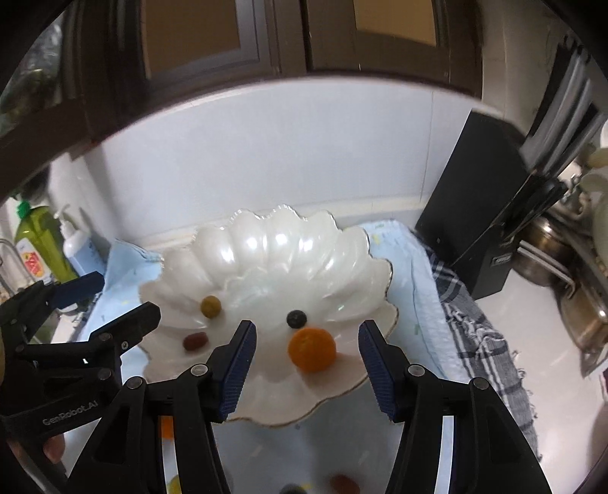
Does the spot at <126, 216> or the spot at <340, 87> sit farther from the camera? The spot at <126, 216>
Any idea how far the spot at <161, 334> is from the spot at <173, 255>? 11.1 cm
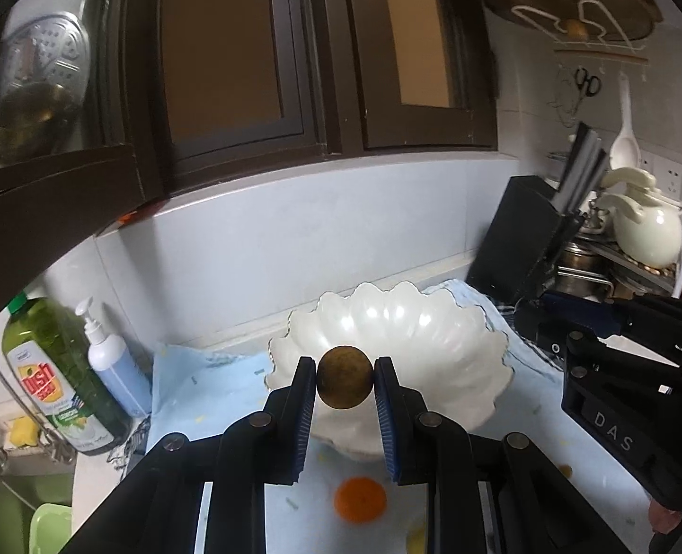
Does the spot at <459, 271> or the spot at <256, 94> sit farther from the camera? The spot at <459, 271>
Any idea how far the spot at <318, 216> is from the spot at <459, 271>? 30.4 cm
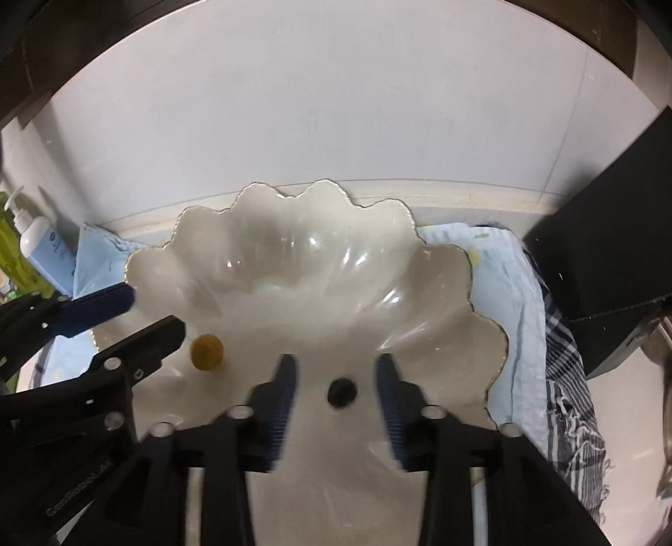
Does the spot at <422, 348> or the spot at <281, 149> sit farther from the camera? The spot at <281, 149>
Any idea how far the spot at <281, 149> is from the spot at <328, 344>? 16.4 cm
